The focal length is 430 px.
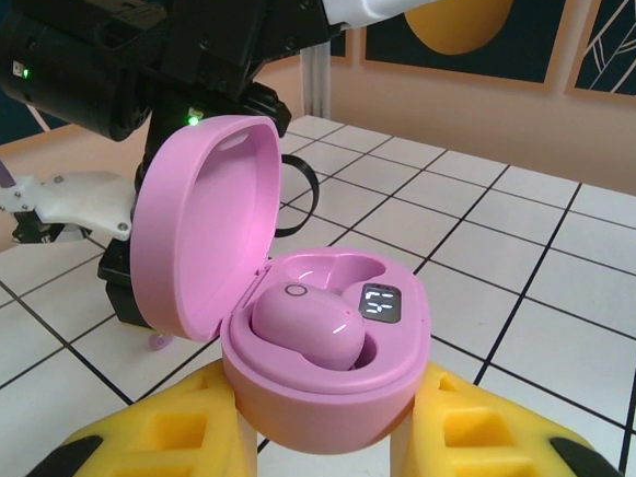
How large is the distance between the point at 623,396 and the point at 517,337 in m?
0.083

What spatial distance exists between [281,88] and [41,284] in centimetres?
54.3

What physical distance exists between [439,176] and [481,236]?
0.509 feet

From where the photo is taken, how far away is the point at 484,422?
70mm

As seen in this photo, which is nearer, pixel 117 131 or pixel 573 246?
pixel 117 131

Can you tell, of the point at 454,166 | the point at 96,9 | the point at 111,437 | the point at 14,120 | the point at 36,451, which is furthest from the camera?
the point at 454,166

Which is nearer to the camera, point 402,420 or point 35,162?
point 402,420

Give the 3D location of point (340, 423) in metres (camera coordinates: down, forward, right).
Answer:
(0.029, 0.069, 0.004)

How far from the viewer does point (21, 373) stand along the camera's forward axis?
351mm

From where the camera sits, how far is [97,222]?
0.256m

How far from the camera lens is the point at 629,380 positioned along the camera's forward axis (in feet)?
1.122

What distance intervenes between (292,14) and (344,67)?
0.695m

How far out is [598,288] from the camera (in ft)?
1.413

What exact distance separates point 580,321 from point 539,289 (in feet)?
0.156

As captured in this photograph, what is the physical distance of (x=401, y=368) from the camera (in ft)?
0.237

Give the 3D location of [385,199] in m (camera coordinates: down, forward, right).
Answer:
(-0.052, 0.581, 0.091)

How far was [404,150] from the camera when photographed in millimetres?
715

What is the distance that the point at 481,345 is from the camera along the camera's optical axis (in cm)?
37.2

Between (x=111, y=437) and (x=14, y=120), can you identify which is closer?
(x=111, y=437)

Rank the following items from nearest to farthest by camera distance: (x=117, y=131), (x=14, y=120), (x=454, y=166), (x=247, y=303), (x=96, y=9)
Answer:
(x=247, y=303), (x=96, y=9), (x=117, y=131), (x=14, y=120), (x=454, y=166)

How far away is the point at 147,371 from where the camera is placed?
35.3 cm

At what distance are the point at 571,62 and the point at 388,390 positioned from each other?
70.3 centimetres

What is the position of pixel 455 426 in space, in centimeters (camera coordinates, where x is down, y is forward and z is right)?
(3.0, 7.0, 2.2)
